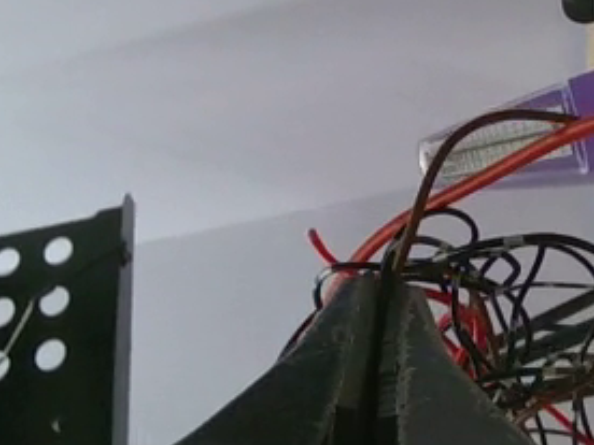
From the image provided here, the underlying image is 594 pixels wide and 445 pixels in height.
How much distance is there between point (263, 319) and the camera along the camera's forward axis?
1.033 metres

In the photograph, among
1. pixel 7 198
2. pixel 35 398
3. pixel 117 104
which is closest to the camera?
pixel 35 398

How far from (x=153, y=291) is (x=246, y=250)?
0.405 feet

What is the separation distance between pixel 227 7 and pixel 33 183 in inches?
13.45

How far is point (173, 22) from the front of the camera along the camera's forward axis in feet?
2.796

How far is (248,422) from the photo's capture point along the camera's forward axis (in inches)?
3.52

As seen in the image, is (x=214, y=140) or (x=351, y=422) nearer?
(x=351, y=422)

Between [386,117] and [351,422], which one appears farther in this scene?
[386,117]

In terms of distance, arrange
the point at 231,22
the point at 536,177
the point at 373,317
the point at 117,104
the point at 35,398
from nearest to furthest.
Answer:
the point at 373,317 < the point at 35,398 < the point at 536,177 < the point at 231,22 < the point at 117,104

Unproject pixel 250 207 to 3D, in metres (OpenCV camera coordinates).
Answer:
(-0.054, -0.020, 1.067)

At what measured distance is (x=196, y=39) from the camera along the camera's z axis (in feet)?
2.851

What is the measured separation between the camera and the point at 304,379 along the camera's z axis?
0.101m

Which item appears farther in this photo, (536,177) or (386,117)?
(386,117)

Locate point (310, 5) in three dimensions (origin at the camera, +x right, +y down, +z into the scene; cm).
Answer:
(1.4, -21.7, 83.5)

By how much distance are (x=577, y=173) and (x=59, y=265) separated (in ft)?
1.364

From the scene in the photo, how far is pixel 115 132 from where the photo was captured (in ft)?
3.162

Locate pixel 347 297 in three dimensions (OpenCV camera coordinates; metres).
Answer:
(0.008, 0.012, 0.136)

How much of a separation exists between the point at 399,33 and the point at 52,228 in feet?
1.286

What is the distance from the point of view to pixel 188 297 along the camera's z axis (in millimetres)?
1073

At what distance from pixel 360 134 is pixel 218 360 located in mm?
316

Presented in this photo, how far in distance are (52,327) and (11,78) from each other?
0.353 meters

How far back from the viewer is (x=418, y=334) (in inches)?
4.52

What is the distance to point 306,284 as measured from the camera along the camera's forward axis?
3.386 feet
